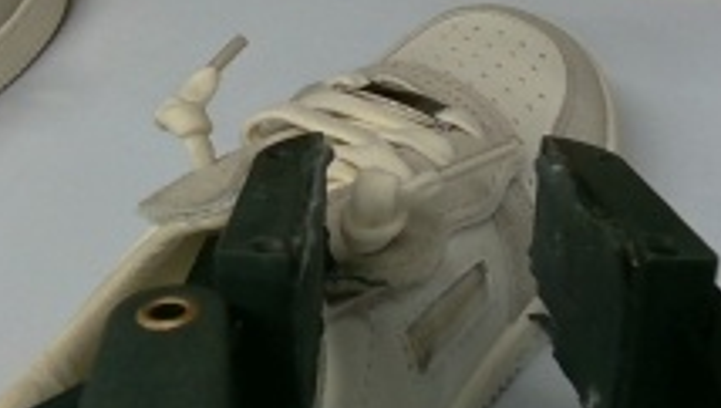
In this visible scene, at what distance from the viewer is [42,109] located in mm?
267

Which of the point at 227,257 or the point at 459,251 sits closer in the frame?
the point at 227,257

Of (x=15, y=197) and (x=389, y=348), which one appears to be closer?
(x=389, y=348)

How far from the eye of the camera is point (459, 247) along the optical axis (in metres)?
0.129

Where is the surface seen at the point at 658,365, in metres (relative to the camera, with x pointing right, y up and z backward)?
(0.030, -0.016, -0.074)

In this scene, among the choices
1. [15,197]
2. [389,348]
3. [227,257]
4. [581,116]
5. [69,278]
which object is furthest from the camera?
[15,197]

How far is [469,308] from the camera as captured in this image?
134mm

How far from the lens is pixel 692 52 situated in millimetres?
206

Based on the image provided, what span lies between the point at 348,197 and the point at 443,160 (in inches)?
0.87

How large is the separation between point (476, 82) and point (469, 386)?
68 millimetres

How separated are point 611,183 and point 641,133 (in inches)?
4.65

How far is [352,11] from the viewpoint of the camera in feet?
0.836

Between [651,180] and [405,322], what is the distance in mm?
100

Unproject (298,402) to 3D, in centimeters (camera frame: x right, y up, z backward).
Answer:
(-0.6, -2.0, -7.5)

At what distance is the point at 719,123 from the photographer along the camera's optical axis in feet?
0.622

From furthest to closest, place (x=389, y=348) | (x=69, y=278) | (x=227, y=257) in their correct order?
(x=69, y=278)
(x=389, y=348)
(x=227, y=257)

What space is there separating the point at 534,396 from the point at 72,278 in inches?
5.27

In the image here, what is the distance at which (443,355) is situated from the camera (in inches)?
5.04

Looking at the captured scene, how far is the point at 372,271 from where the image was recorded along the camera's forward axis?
110mm

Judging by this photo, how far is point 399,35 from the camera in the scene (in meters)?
0.241

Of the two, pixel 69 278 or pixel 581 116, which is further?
pixel 69 278

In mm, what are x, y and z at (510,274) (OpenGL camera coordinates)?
(30, -14, -149)

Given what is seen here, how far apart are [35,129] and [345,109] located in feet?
0.539
